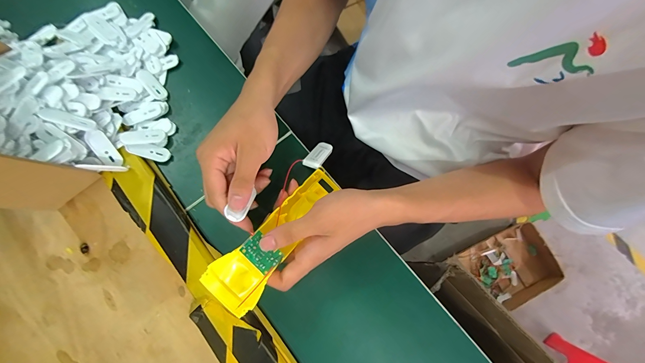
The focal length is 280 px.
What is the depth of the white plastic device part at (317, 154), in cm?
34.6
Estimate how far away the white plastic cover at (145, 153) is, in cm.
34.0
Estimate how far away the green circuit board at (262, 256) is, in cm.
25.9
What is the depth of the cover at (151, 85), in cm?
36.5
